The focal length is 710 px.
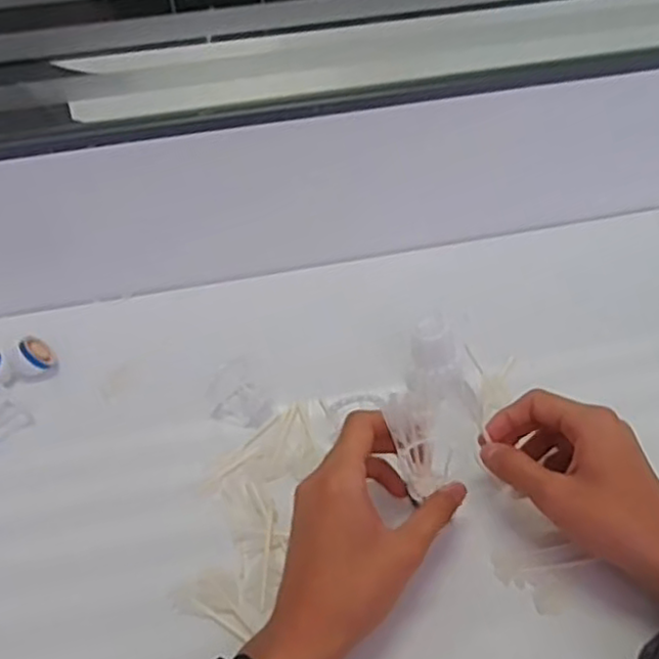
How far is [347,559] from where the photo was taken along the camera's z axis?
347 millimetres

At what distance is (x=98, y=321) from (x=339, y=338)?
0.193 meters

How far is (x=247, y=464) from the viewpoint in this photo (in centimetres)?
48.1

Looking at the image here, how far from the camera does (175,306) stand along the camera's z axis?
62.3cm

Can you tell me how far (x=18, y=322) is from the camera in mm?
613

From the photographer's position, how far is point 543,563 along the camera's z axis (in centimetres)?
39.7

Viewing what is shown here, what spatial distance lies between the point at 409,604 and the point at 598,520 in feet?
0.390

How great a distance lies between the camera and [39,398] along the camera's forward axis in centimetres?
55.3

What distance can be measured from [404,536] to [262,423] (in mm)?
174

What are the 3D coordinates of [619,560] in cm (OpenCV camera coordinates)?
(15.4, 12.2, 34.4)

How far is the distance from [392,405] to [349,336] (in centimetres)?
21.6

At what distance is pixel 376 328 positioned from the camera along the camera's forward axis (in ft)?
2.054

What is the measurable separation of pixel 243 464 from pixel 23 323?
241 millimetres

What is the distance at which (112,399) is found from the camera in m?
0.559

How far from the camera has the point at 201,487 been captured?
1.537 feet

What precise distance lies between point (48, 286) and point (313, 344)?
10.30 inches

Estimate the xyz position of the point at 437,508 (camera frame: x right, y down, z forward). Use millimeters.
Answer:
(63, 104, 393)

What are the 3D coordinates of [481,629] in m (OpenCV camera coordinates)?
(0.086, 0.169, 0.368)
